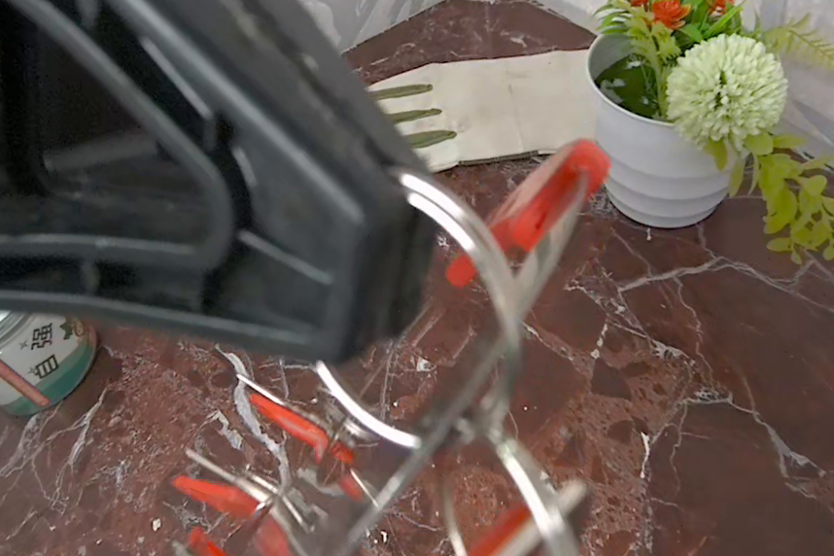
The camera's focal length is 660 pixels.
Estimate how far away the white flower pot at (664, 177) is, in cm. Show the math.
Physical size ≈ 14.0 cm
Edge pixels: (586, 77), (696, 221)
Apparent size = sqrt((696 - 586)^2 + (221 - 77)^2) = 181 px
Depth = focal length * physical size / apparent size = 660 * 14.0 / 181 = 51.0 cm
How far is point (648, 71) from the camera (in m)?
0.46
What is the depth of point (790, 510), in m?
0.37
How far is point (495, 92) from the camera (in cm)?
64.5
